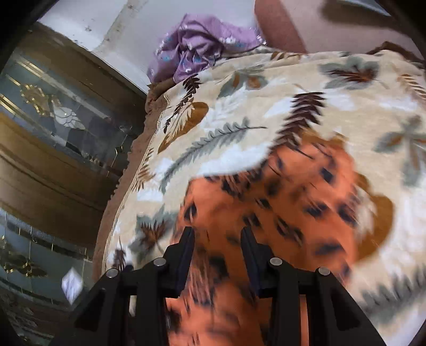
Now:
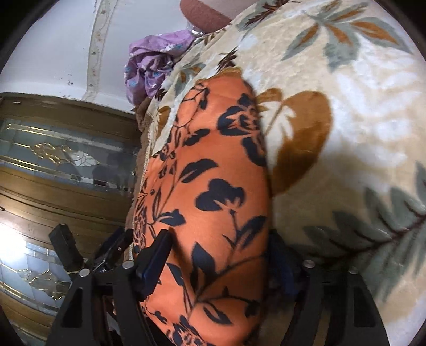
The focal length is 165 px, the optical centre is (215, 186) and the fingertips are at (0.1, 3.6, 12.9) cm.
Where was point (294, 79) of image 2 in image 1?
[380, 180]
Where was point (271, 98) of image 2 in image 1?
[359, 184]
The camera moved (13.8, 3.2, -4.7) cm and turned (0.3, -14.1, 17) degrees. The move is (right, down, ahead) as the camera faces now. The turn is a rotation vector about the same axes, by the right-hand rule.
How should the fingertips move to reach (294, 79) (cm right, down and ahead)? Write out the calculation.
Match in image 1: (380, 180)
Lens distortion: too large to triangulate
Depth by eye ≈ 11.7 cm
Right of the camera ≈ 7.5 cm
Down from the camera ≈ -10.1 cm
Offset = (right, down, depth) − fingertips = (7.5, -10.1, 11.7) − (0.1, 3.6, 12.9) = (7.4, -13.7, -1.2) cm
Between the fingers? no
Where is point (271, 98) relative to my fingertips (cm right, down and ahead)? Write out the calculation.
Match in image 1: (359, 184)
Lens distortion: too large to triangulate
Depth by eye ≈ 13.8 cm
Right of the camera ≈ 5.5 cm
Down from the camera ≈ -8.6 cm
Offset = (right, down, depth) − fingertips = (5.5, -8.6, 13.8) − (0.1, 3.6, 12.9) = (5.4, -12.2, 0.9) cm
Between the fingers? no
